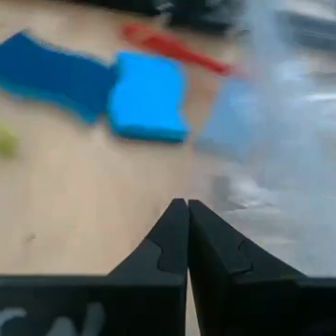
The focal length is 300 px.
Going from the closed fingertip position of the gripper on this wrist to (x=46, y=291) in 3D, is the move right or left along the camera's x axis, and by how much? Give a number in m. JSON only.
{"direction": "left", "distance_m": 0.021}

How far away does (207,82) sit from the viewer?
36.4cm

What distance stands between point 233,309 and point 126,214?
169 mm

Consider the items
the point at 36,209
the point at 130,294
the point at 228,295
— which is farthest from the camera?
the point at 36,209

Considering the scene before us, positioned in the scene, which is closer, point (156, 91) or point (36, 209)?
point (36, 209)

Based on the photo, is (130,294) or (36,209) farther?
(36,209)

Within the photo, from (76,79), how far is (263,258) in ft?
0.858

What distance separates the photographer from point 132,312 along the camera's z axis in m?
0.034

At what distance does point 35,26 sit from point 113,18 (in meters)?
0.103

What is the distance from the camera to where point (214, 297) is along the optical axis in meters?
0.075

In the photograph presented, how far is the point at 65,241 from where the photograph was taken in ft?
0.649

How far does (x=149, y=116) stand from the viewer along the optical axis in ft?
0.903

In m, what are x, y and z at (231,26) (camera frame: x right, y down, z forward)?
(0.091, -0.201, 0.429)

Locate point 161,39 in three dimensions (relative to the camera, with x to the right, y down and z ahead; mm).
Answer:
(-8, -164, 384)

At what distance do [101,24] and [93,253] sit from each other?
0.294 m

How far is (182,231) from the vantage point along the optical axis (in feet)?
0.257

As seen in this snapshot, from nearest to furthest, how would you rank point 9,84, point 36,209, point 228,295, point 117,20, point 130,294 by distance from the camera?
point 130,294 → point 228,295 → point 36,209 → point 9,84 → point 117,20

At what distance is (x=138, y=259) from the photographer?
0.064 metres

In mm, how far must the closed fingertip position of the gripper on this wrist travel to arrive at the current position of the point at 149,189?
137

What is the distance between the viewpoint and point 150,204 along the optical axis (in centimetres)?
23.6

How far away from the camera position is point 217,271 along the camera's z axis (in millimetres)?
69

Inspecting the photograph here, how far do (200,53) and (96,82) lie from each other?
0.173 metres

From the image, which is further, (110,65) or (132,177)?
(110,65)

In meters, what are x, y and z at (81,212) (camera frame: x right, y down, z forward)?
(-0.062, 0.032, 0.214)

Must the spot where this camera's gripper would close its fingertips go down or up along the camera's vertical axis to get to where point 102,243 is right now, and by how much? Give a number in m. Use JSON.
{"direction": "down", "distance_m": 0.033}

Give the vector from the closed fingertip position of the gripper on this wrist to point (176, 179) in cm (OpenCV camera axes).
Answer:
(0.0, -0.8, 15.0)

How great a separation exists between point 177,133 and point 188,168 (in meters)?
0.034
